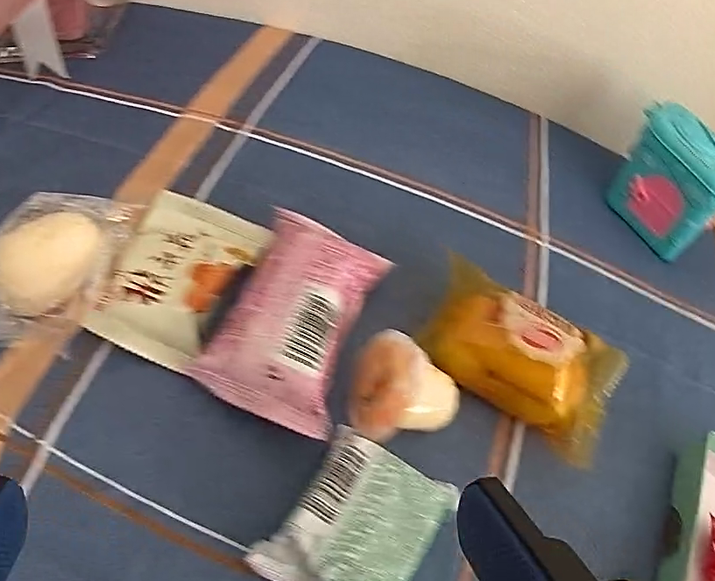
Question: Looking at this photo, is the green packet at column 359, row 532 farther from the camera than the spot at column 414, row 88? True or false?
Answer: False.

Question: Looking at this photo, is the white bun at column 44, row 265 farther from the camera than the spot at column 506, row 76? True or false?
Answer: False.

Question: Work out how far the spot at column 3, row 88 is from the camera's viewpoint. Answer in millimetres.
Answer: 322 millimetres.

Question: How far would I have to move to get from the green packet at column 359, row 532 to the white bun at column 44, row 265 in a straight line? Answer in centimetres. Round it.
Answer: 17 centimetres.

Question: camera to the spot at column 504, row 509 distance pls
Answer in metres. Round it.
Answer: 0.09 metres.

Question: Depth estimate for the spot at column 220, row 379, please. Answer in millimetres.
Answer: 216 millimetres.

